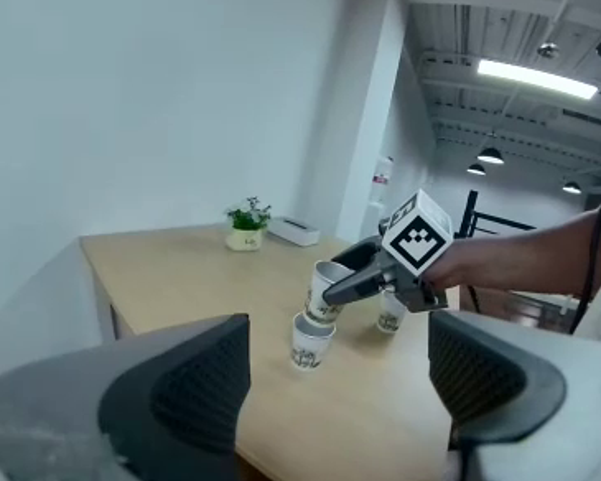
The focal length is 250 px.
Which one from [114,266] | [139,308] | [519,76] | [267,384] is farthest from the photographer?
[519,76]

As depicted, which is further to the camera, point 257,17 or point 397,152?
point 397,152

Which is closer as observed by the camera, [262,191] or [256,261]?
[256,261]

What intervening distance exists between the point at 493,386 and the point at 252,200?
0.874 metres

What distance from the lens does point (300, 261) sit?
928 millimetres

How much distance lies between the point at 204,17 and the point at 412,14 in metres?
2.584

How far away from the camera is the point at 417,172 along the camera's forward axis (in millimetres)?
4230

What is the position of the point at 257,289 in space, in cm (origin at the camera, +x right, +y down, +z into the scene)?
(-11.5, 13.2, 68.5)

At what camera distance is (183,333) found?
10.0cm

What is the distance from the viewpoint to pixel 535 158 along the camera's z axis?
3347 millimetres

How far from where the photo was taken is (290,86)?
1137 millimetres

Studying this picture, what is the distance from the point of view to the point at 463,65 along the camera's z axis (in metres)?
2.444

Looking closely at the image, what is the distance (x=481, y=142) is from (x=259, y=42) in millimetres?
4825

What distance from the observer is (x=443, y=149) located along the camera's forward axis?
13.771ft

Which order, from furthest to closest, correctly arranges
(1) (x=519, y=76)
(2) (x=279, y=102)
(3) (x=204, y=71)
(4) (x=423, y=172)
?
(4) (x=423, y=172), (1) (x=519, y=76), (2) (x=279, y=102), (3) (x=204, y=71)

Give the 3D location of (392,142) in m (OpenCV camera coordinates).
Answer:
(1.170, -1.222, 2.834)

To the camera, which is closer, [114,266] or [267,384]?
[267,384]

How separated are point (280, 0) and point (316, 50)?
0.388 metres

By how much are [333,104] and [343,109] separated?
0.084m

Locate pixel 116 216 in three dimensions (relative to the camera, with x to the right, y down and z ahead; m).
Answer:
(-0.616, -0.054, 0.747)

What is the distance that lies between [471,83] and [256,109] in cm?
345.3

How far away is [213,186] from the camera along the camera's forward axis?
1032mm

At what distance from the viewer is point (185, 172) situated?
89.7cm
